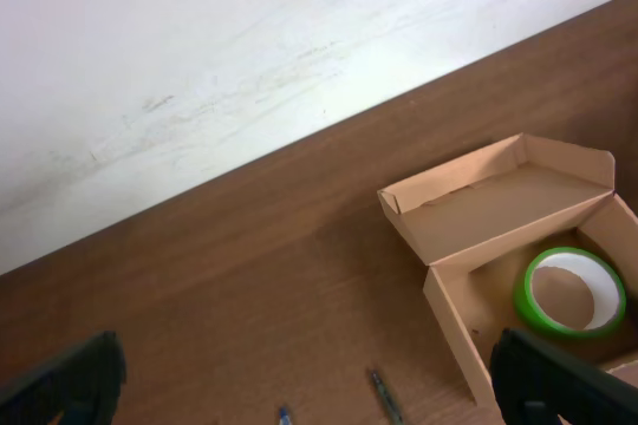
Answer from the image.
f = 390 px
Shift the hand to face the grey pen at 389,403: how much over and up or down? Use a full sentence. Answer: The in-plane displacement between the gripper axis and the grey pen at 389,403 amounts to 8.5 cm to the right and 30.0 cm down.
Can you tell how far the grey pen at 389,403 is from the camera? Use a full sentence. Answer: Looking through the camera, the grey pen at 389,403 is about 42.0 cm away.
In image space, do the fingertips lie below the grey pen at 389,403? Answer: No.
